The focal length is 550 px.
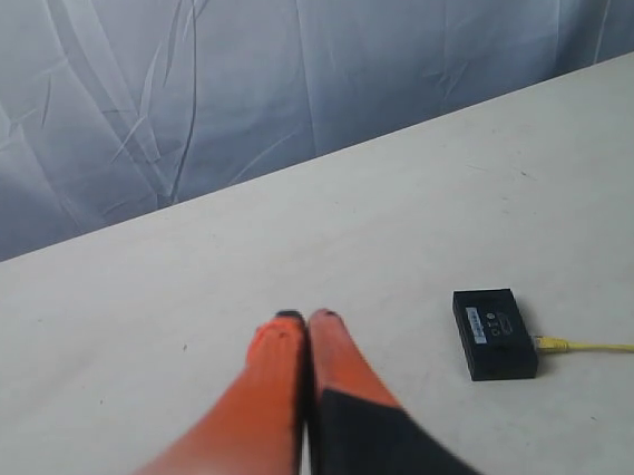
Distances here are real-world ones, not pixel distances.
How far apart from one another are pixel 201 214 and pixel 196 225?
0.023 meters

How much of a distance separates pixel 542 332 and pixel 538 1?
677mm

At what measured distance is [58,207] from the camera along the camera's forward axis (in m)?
0.799

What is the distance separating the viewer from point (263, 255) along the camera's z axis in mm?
636

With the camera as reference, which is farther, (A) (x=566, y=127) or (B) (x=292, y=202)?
(A) (x=566, y=127)

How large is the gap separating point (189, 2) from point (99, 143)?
0.234 metres

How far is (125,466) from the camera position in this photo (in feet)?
1.499

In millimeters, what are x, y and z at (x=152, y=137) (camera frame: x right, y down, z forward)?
(-244, -147, 799)

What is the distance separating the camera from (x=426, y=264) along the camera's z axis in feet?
1.983

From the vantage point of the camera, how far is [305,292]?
0.587 metres

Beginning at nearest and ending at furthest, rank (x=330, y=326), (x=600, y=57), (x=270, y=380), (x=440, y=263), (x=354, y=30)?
1. (x=270, y=380)
2. (x=330, y=326)
3. (x=440, y=263)
4. (x=354, y=30)
5. (x=600, y=57)

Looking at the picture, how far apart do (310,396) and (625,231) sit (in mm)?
618

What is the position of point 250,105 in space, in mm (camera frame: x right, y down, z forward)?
(-103, -204, 835)

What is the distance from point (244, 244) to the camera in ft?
2.143

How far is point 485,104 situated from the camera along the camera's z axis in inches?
34.27

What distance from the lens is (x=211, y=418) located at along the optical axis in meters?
0.077

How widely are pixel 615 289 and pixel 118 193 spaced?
0.665 m

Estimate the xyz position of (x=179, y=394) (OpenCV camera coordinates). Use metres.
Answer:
(-0.124, 0.141, 0.504)

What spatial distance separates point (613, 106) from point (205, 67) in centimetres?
60.9

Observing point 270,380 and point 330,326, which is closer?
point 270,380

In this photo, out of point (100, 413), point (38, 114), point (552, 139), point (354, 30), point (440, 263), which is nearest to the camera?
point (100, 413)

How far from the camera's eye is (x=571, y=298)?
554mm

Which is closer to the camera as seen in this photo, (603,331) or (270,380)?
(270,380)
